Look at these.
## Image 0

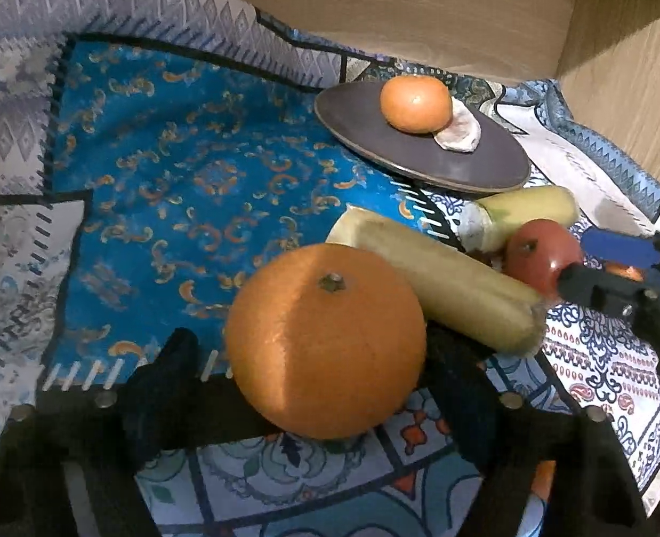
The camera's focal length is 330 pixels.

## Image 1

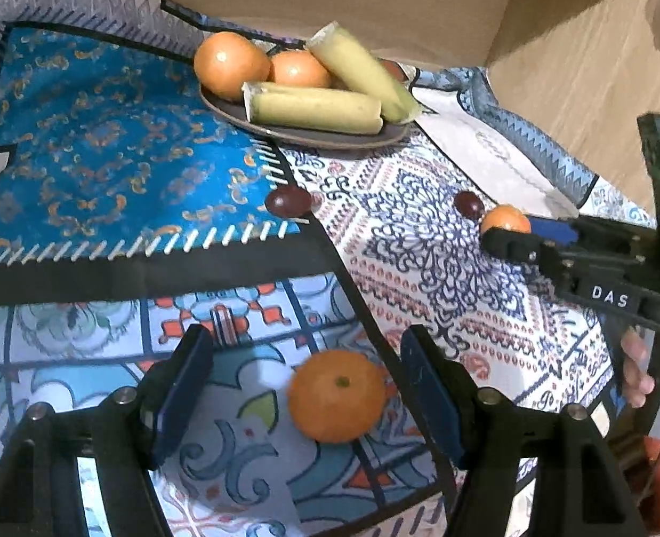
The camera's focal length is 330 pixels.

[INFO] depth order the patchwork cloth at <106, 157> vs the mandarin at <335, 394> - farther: The patchwork cloth.
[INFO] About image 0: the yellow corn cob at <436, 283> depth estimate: 13.1 centimeters.
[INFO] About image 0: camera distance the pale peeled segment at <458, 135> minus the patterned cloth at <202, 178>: 6.1 centimeters.
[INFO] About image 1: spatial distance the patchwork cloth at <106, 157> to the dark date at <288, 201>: 13.8 centimeters.
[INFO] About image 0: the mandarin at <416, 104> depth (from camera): 22.9 centimeters.
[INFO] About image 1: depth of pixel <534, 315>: 17.1 centimeters.
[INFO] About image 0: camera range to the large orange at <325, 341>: 8.2 centimeters.
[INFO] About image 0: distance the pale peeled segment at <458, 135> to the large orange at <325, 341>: 23.5 centimeters.
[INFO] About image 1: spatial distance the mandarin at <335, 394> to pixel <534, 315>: 14.4 centimeters.
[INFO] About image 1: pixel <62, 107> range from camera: 18.0 centimeters.
